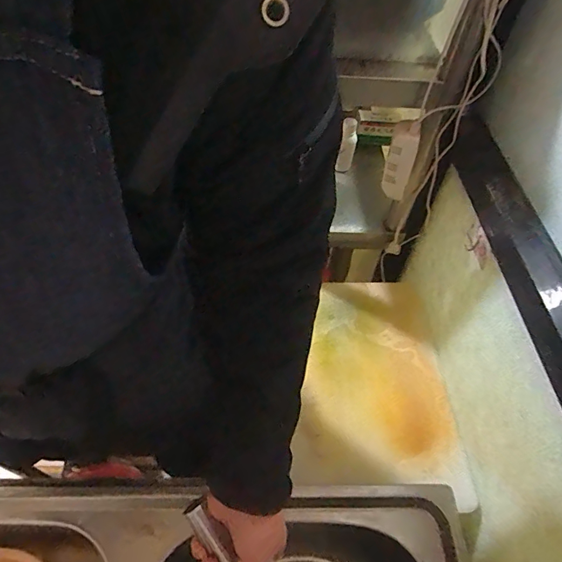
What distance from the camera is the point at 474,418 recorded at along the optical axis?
63.0cm

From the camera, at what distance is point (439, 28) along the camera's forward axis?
579 millimetres

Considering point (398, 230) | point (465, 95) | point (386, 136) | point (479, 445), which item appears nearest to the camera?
point (465, 95)

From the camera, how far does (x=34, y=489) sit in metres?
0.520

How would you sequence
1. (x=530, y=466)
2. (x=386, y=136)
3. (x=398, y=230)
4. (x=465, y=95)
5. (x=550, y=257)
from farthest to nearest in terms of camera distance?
(x=386, y=136) → (x=398, y=230) → (x=465, y=95) → (x=530, y=466) → (x=550, y=257)

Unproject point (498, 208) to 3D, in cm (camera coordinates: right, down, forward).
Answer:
(27.1, -9.1, 51.0)

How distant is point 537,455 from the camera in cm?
48.1

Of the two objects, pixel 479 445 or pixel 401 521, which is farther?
pixel 479 445

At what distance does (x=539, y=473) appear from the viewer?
48.2cm

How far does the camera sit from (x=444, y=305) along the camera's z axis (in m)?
0.722

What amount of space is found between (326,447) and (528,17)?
2.083ft

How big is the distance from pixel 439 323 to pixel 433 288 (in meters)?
0.066

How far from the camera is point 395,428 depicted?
2.201ft

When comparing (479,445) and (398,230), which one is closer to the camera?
(479,445)

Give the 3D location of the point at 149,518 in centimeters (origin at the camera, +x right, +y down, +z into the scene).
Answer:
(-15.7, 28.3, 51.0)

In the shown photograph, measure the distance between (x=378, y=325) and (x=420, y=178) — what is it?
0.903ft

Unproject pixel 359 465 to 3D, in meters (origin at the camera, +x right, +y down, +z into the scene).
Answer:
(0.117, 0.273, 0.629)

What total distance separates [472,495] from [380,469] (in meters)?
0.134

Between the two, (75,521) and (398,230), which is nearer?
(75,521)

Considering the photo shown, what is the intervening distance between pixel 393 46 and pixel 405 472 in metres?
0.625

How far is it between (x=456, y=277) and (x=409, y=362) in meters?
0.168

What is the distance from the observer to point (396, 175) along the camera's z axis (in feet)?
2.007

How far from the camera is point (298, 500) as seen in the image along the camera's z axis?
53.4 cm
